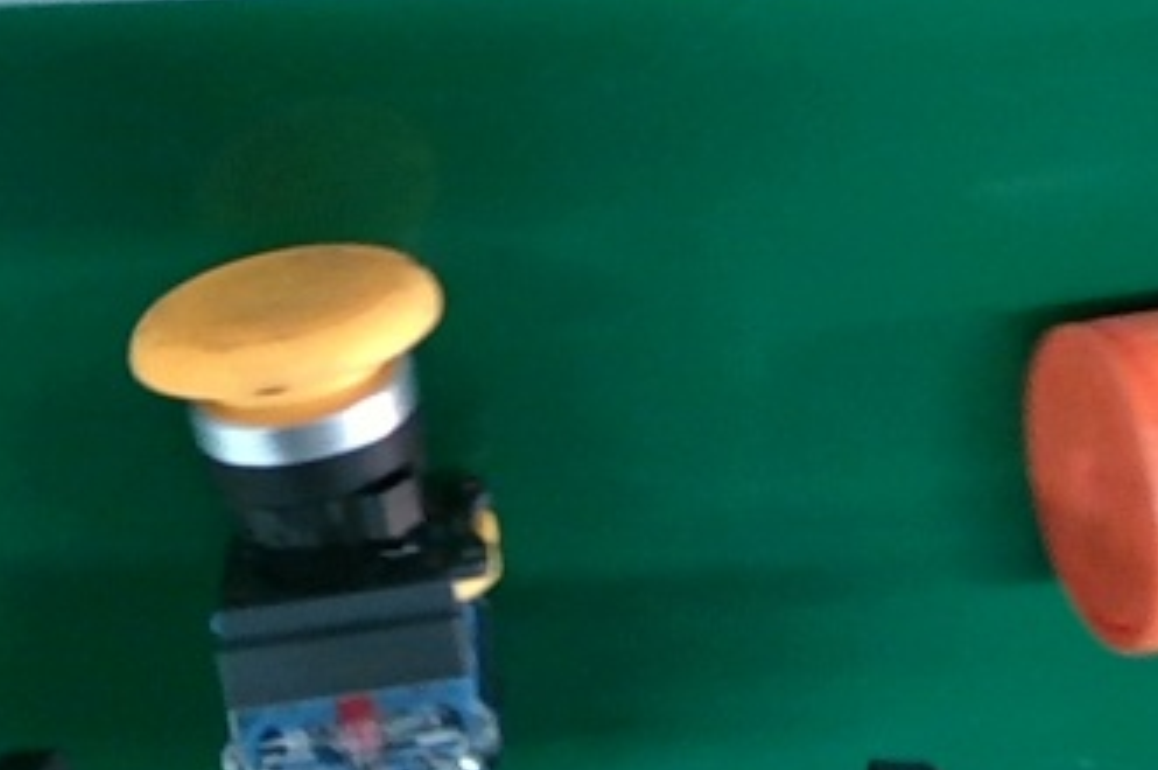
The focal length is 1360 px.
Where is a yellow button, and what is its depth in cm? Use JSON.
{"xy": [285, 334], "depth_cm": 17.0}
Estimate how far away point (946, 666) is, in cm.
21.3
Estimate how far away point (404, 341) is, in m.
0.174
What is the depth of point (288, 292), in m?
0.177
